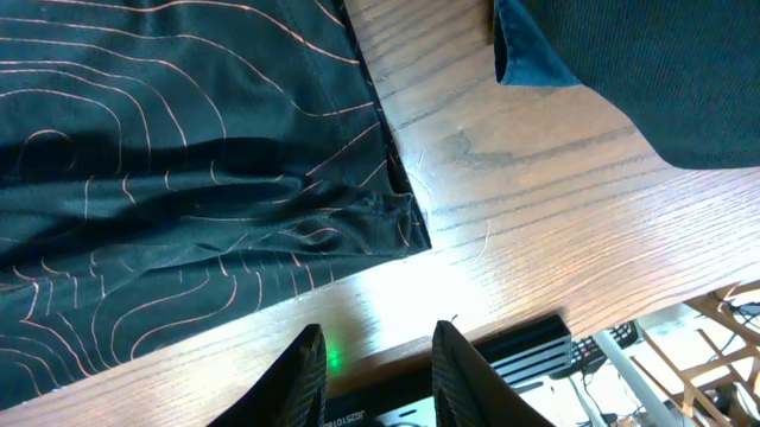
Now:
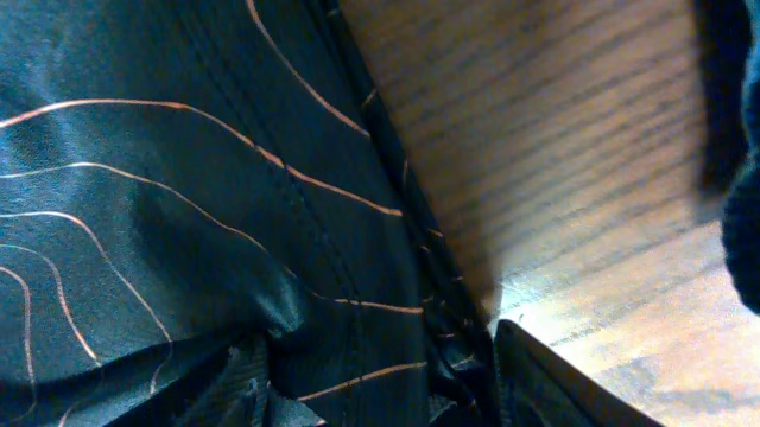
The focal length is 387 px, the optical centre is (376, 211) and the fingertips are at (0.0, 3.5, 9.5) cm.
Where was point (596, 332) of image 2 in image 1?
[438, 112]
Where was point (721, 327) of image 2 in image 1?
[504, 110]
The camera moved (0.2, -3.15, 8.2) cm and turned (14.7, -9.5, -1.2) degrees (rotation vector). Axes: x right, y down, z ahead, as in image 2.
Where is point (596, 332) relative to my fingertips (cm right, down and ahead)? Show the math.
Match in image 1: (438, 112)
Lens distortion: small
Without the rotation = (438, 112) rotated by (-14.7, 9.5, 1.2) degrees = (505, 214)
Parallax in y = 214 - 332 = -118 px
Pixels from centre = 214 - 211 = 3 px
Depth = (focal length * move down - pixels from centre * move ahead) / parallax = (387 * (-3.15) - 3 * 8.2) / (-118) = (-1219.05 - 24.6) / (-118) = -1243.65 / (-118) = 10.5 cm
Right of the camera = (x - centre x) * depth / focal length = (596 - 376) * 10.5 / 387 = 6.0 cm
Down from the camera = (y - centre y) * depth / focal length = (332 - 211) * 10.5 / 387 = 3.3 cm
From the fingertips = (right, down, depth) - fingertips = (6.0, 3.3, 10.5) - (0.0, 3.5, 9.5) = (6.0, -0.2, 1.0) cm
Would the fingertips close on that exact spot? no
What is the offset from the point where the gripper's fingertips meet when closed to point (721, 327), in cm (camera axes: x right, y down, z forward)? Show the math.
Match in image 1: (504, 110)
Lens distortion: small
Without the rotation = (504, 110) rotated by (-14.7, 9.5, 1.2) degrees = (576, 212)
Parallax in x = 576 - 721 = -145 px
Pixels from centre = 576 - 376 = 200 px
Depth = (focal length * move right - pixels from centre * move ahead) / parallax = (387 * 0.2 - 200 * 8.2) / (-145) = (77.4 - 1640) / (-145) = -1562.6 / (-145) = 10.8 cm
Right of the camera ≈ 9.8 cm
Down from the camera ≈ 3.3 cm
From the fingertips = (right, down, depth) - fingertips = (9.8, 3.3, 10.8) - (0.0, 3.5, 9.5) = (9.8, -0.2, 1.3) cm
Would the fingertips close on that exact spot? no
